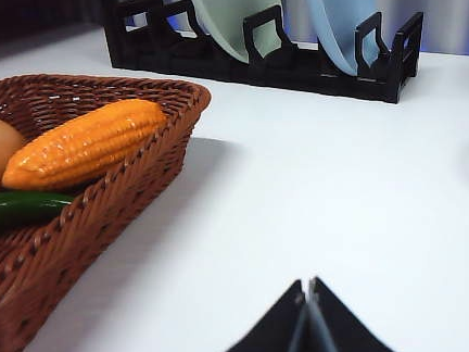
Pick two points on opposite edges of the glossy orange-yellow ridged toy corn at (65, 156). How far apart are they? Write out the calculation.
Actual size ~ 12.6 cm
Edge pixels: (2, 184), (165, 113)
Size in the image = sqrt((165 - 2)**2 + (184 - 113)**2) = 178 px
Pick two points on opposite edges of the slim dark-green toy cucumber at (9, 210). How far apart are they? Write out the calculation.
Actual size ~ 2.3 cm
Edge pixels: (3, 191), (14, 227)
Size in the image = sqrt((14 - 3)**2 + (227 - 191)**2) = 38 px
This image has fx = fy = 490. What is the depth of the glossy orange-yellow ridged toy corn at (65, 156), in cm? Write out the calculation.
Distance from the camera = focal length * actual size / size in the image = 490 * 12.6 / 178 = 34.7 cm
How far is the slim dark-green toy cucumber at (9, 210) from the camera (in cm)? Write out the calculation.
Distance from the camera = focal length * actual size / size in the image = 490 * 2.3 / 38 = 29.7 cm
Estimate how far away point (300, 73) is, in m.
0.577
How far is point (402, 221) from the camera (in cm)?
34.8
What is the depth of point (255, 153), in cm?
44.1
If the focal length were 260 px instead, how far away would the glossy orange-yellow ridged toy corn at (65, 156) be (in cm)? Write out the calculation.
Distance from the camera = focal length * actual size / size in the image = 260 * 12.6 / 178 = 18.4 cm
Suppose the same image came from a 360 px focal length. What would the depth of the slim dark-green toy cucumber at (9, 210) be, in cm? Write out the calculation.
Distance from the camera = focal length * actual size / size in the image = 360 * 2.3 / 38 = 21.8 cm
